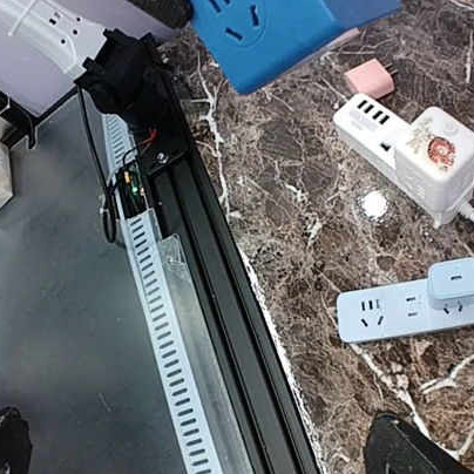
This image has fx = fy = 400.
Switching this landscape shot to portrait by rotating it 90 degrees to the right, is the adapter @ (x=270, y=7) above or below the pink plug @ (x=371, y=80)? above
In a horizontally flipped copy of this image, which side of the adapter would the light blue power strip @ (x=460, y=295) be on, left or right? left
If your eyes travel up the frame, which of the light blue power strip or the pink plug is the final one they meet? the pink plug
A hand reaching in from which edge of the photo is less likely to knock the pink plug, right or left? left
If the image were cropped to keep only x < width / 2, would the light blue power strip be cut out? yes
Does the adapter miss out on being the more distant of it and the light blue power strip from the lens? yes
